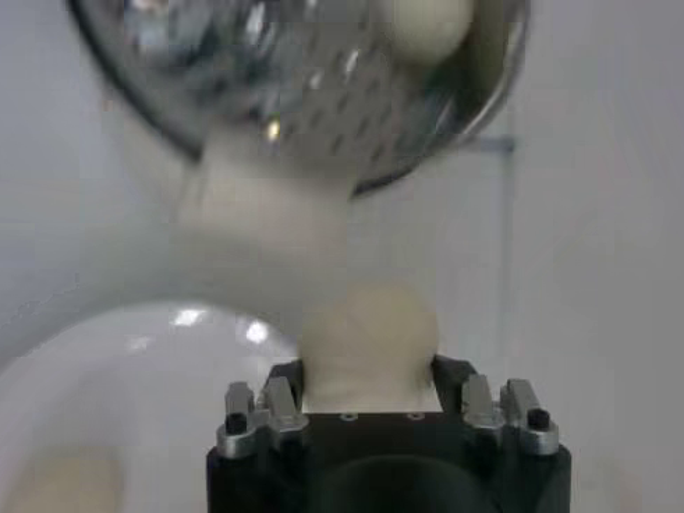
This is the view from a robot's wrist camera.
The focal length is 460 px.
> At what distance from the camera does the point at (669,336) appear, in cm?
46.4 centimeters.
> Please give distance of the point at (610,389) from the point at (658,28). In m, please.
0.394 meters.
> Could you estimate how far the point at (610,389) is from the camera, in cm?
44.9 centimeters.
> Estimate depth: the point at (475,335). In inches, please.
20.4 inches.
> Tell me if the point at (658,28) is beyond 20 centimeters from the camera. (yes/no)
Yes.
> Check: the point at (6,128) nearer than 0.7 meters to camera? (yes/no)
Yes.
